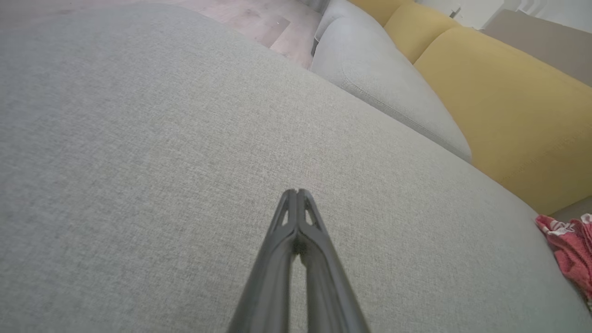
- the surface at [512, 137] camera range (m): 0.704
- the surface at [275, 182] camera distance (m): 0.192
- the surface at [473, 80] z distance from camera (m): 0.960
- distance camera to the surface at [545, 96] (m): 0.661
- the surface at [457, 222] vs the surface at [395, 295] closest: surface at [395, 295]
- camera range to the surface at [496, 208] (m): 0.371
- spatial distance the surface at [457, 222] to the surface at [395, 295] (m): 0.161
